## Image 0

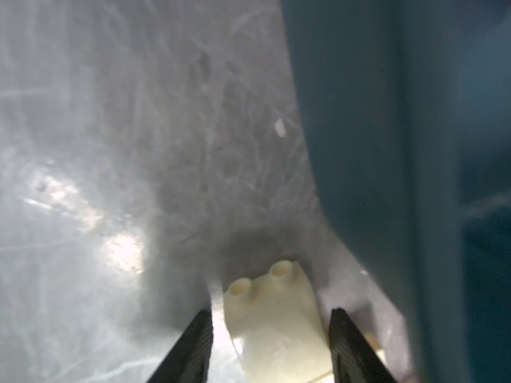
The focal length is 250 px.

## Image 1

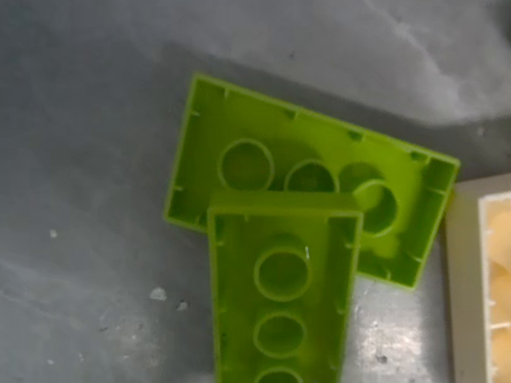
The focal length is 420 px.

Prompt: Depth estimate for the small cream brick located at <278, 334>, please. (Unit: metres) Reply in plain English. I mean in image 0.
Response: The camera is 0.088 m from the small cream brick located at <278, 334>.

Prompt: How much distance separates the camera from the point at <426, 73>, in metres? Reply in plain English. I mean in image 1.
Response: Close to 0.107 m.

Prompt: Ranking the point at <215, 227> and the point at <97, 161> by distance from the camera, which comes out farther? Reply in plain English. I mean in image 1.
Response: The point at <97, 161>, by depth.

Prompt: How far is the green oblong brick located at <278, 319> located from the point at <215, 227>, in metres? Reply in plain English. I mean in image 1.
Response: It comes to 0.028 m.

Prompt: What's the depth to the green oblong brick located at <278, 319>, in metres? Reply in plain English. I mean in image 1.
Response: Approximately 0.101 m.

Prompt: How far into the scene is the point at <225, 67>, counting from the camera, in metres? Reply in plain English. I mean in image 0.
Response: About 0.079 m.

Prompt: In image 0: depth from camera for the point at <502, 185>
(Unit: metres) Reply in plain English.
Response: I'd say 0.102 m.

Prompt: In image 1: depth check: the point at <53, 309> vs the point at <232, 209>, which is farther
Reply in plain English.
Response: The point at <53, 309>, by depth.

